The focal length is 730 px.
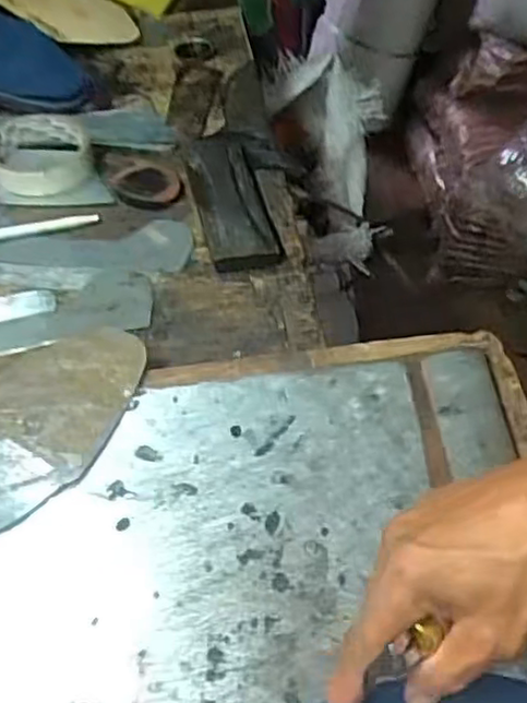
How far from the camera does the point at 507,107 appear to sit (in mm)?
1751

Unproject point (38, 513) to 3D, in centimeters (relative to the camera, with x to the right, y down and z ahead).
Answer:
(-12.4, 9.0, 42.1)

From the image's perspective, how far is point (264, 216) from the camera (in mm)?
596

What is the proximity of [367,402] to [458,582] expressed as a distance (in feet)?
0.54

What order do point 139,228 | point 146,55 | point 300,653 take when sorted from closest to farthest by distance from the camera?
point 300,653
point 139,228
point 146,55

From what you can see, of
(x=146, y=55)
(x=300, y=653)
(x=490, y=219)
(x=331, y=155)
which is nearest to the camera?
(x=300, y=653)

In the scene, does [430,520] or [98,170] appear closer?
[430,520]

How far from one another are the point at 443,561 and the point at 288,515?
0.13 metres

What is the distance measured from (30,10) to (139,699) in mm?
696

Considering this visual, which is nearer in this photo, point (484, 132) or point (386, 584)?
point (386, 584)

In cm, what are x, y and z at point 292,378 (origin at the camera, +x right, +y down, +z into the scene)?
(1.9, 1.7, 46.3)

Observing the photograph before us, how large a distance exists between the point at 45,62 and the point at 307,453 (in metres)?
0.54

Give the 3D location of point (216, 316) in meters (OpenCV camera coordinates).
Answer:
(-0.033, -0.026, 0.540)

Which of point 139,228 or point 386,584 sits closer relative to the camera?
point 386,584

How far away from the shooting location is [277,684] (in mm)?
361

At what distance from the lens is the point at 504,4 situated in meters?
1.70

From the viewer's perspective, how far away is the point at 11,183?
618 millimetres

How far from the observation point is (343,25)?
6.369 ft

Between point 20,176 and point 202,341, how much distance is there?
0.22 meters

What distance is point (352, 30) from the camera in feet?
6.29

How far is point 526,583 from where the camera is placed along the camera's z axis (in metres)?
0.29

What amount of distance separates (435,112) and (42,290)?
1.58 meters

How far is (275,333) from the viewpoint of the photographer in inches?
20.84
